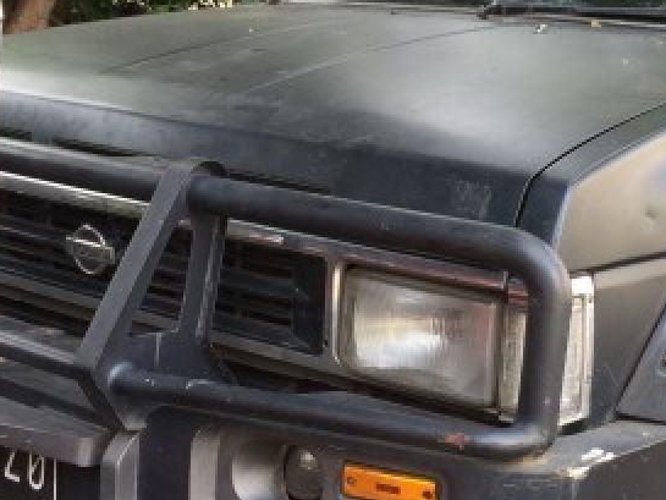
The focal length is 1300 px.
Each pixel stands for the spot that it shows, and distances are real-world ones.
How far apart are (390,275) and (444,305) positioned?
0.10 m

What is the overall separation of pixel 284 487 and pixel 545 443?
535mm

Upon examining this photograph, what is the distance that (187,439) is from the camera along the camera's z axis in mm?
2209

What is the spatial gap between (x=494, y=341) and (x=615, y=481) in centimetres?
30

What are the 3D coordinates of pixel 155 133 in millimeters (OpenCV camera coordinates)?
(-332, -218, 2489)

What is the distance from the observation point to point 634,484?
207 cm

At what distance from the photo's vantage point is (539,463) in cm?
199

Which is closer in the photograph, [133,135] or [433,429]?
[433,429]

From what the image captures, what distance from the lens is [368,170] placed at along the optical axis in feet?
7.28

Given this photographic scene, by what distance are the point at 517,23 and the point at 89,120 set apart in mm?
1109

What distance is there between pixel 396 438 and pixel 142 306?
0.69 m

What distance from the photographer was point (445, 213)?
213cm

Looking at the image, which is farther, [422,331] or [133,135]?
[133,135]

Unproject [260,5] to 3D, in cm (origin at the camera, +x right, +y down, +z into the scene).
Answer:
(-20, -69, 374)

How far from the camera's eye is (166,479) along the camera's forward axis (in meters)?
2.23

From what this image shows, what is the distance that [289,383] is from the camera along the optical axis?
92.0 inches

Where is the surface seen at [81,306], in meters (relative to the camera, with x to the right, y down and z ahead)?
(-0.49, 0.11, 2.57)

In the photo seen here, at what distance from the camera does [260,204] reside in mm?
2136

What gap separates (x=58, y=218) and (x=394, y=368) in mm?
847

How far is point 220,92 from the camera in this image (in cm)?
255
